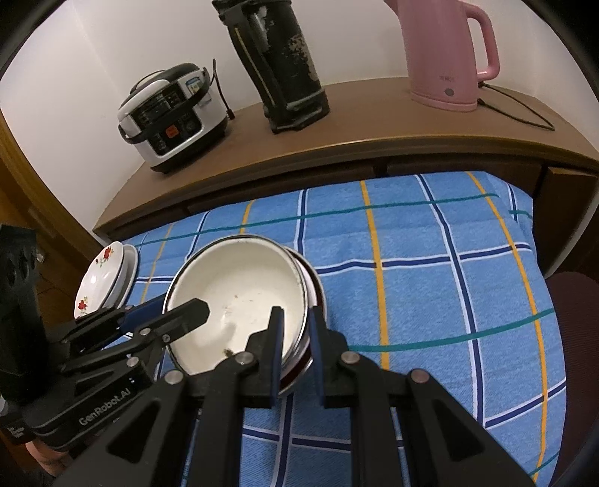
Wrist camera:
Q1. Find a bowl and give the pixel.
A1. x=240, y=296

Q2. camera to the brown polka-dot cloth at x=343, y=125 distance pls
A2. Not in frame

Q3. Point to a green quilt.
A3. Green quilt not visible

